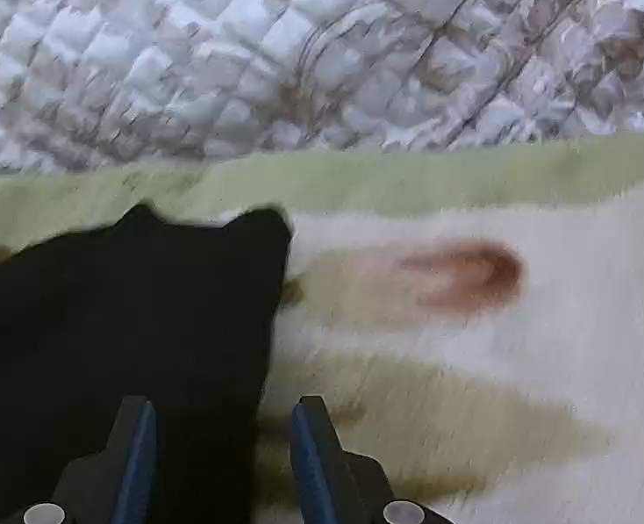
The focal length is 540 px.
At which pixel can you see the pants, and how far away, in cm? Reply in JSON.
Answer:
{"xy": [65, 329], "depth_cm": 19.2}

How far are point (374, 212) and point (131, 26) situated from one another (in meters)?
0.200

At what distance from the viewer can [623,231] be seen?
23.1 centimetres

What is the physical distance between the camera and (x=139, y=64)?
321 millimetres

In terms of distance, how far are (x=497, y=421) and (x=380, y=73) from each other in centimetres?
22.0

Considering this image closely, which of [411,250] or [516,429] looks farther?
[411,250]

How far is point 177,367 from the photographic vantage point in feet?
0.564

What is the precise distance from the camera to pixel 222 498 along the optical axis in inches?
5.50

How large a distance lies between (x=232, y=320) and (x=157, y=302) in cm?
3.2

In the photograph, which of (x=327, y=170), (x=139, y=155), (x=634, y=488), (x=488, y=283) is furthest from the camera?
(x=139, y=155)

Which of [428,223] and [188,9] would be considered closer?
[428,223]

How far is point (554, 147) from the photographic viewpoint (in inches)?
11.35

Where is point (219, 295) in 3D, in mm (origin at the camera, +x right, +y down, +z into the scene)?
(-37, 12, 195)

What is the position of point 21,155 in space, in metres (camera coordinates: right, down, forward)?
(-0.232, -0.086, 0.370)

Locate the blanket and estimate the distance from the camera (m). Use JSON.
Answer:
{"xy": [573, 391], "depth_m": 0.179}

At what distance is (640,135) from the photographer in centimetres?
27.2

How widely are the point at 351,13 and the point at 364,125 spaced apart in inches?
2.99

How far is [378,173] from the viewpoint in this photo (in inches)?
11.50

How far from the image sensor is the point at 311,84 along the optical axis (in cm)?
31.7
